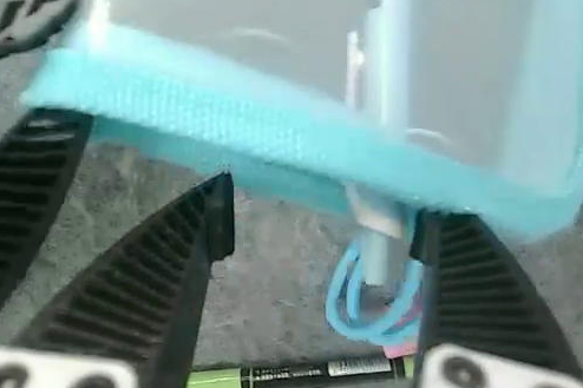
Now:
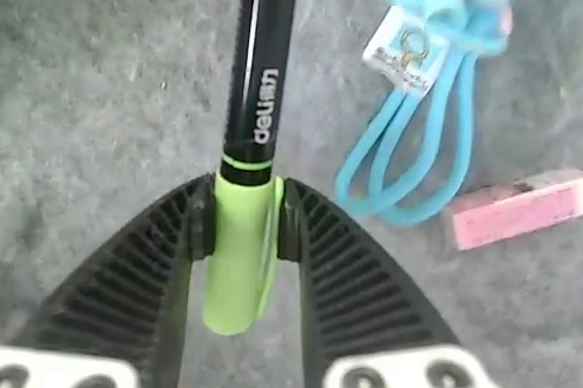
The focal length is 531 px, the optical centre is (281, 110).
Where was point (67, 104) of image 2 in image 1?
hidden
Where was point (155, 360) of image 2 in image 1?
on the gripper
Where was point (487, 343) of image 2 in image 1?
out of view
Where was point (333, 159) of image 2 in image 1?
[330, 299]
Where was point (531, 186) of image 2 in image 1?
hidden
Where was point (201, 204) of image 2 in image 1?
on the gripper
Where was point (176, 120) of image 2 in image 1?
hidden
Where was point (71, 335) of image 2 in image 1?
on the gripper
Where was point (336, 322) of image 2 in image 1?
on the gripper
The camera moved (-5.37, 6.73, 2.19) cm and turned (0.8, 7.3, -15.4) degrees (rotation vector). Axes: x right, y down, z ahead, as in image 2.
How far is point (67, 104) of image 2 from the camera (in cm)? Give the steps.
Match in image 1: hidden, so can't triangulate
Depth by eye ≈ 20.7 cm
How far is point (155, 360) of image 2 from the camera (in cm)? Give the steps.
Match in image 1: it moves with the camera, so can't triangulate
Depth by eye ≈ 7.8 cm
